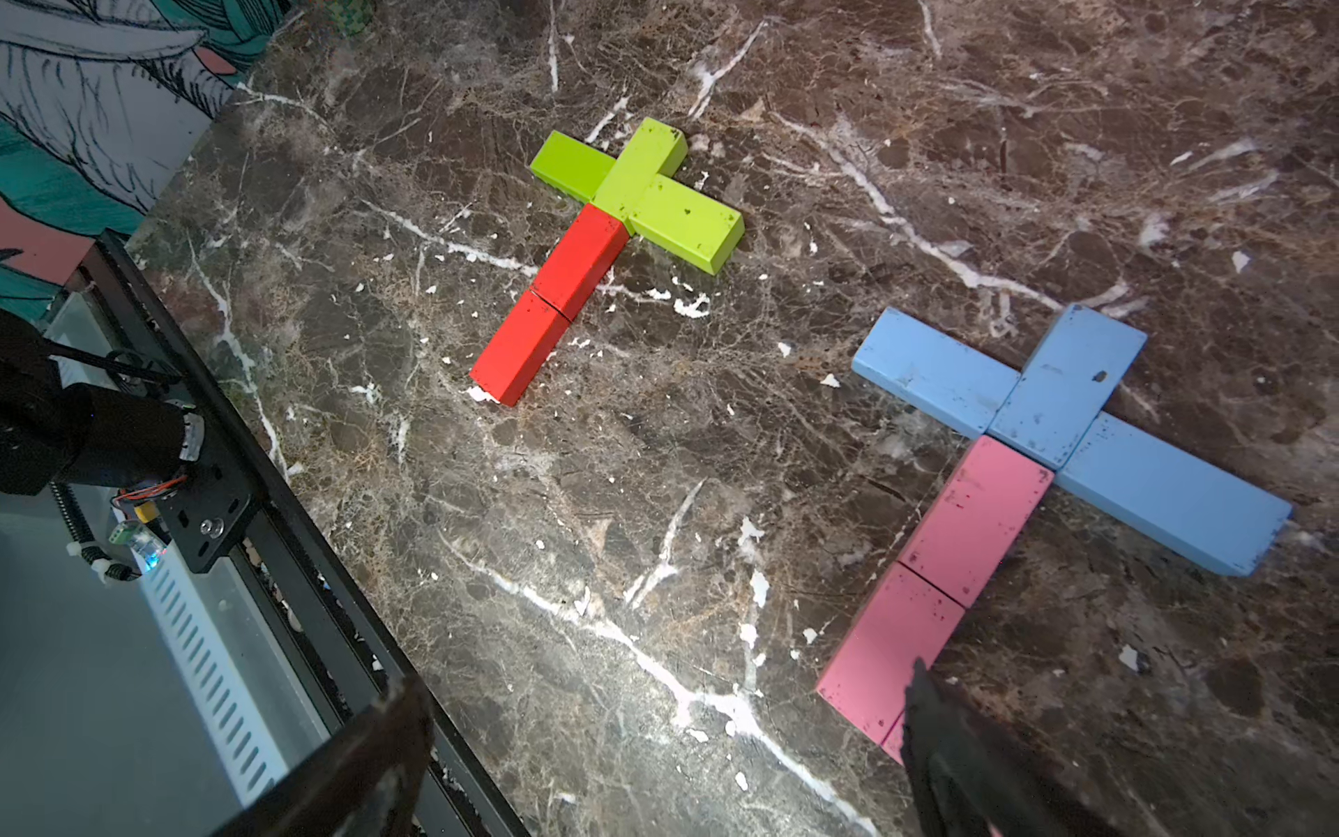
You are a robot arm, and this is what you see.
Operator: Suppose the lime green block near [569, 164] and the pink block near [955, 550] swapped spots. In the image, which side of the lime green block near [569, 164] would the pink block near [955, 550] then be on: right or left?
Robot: left
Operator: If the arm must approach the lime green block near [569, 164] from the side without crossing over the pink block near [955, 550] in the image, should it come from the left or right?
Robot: left
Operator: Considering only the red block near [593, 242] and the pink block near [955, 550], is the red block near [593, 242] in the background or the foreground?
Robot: the background
